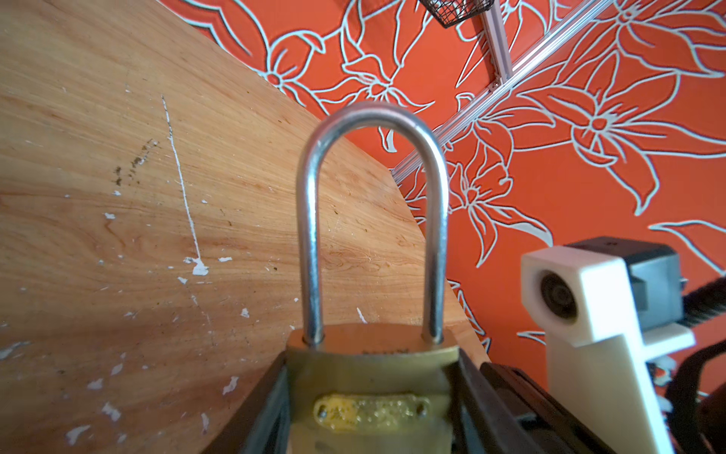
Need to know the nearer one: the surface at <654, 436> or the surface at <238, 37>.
surface at <654, 436>
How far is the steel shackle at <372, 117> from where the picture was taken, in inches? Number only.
2.8
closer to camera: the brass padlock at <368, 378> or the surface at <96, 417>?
brass padlock at <368, 378>
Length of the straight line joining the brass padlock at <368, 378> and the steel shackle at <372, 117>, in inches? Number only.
2.8
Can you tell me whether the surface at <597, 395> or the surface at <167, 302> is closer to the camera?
surface at <597, 395>
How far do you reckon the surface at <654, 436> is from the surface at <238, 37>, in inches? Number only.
22.5
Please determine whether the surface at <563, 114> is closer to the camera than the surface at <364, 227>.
No.
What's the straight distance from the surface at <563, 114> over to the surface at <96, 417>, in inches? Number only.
32.9
